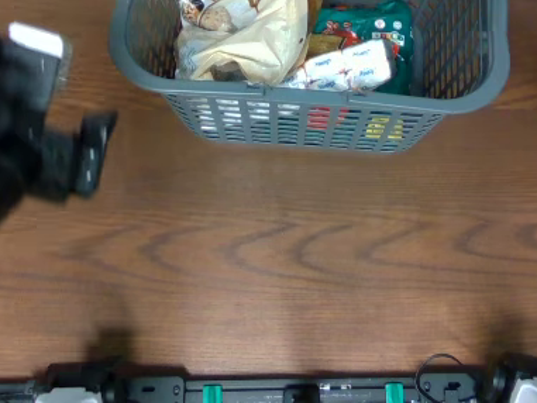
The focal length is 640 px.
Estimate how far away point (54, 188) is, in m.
0.51
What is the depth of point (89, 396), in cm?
65.4
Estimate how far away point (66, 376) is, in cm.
68.4
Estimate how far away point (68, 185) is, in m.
0.51
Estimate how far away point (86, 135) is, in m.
0.52
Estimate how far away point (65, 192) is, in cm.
51.2
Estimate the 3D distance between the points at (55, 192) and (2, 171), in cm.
7.0
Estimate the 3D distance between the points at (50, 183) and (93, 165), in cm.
3.6
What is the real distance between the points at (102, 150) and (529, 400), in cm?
48.8
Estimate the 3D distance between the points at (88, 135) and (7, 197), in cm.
8.9
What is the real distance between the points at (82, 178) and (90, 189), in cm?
1.2
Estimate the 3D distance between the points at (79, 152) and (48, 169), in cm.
2.8
